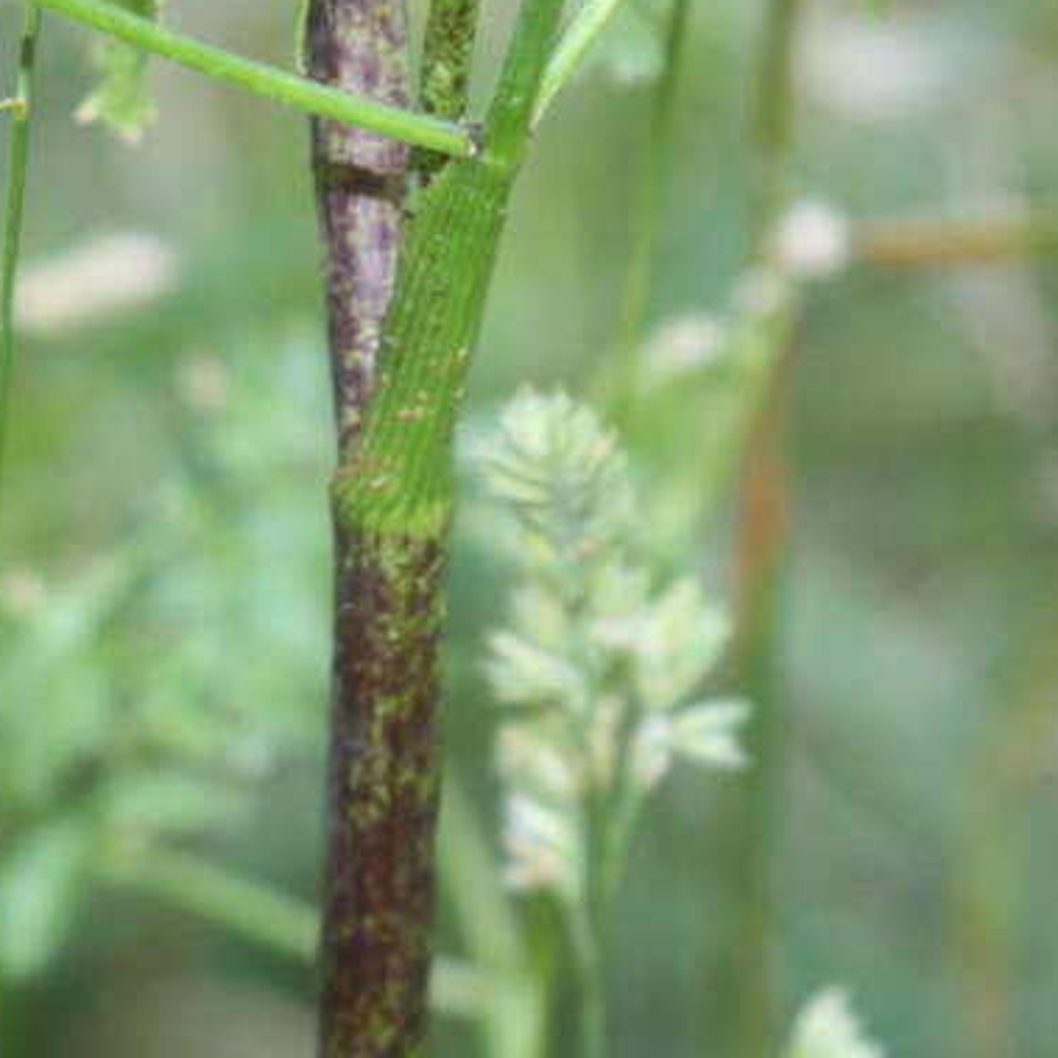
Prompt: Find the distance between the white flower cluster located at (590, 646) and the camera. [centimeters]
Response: It's about 38.4 centimeters away.

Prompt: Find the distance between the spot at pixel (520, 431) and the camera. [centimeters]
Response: The spot at pixel (520, 431) sits about 35.6 centimeters away.

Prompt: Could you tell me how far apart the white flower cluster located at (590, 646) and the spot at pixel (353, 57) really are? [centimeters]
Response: About 9.1 centimeters.

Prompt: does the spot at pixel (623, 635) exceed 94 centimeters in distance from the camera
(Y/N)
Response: N

